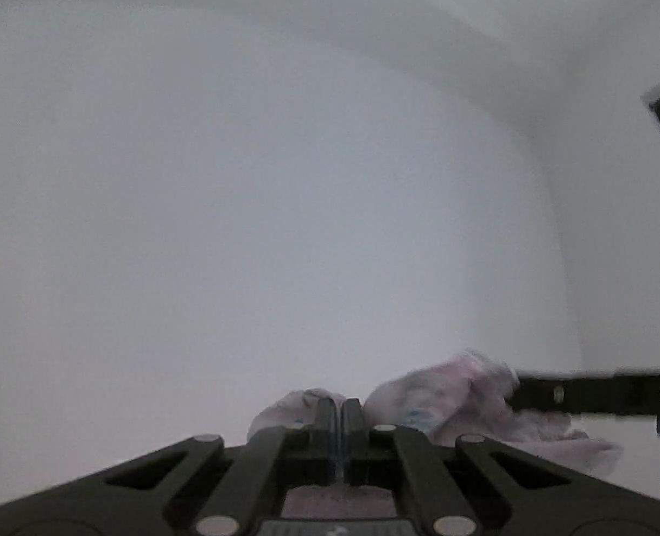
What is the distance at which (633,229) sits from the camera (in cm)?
112.2

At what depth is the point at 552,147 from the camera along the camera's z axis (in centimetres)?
150.6

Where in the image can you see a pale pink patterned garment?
(425, 404)

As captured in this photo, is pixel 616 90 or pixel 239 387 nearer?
pixel 239 387

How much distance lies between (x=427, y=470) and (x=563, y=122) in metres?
1.828

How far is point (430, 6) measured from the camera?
118.3cm

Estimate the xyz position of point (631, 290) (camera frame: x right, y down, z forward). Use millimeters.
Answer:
(1030, 47, 1103)

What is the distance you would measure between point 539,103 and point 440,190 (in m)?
0.810

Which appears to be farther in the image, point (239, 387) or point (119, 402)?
point (239, 387)

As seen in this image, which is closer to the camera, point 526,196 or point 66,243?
point 66,243

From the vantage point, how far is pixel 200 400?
72.6 centimetres

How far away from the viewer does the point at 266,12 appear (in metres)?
1.153

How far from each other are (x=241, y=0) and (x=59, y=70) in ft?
2.016

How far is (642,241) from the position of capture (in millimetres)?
1088

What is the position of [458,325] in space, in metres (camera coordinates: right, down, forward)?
(0.347, 0.150, 1.041)

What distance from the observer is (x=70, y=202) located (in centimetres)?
75.6

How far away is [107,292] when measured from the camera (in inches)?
28.67

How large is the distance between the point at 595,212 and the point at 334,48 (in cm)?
112.5
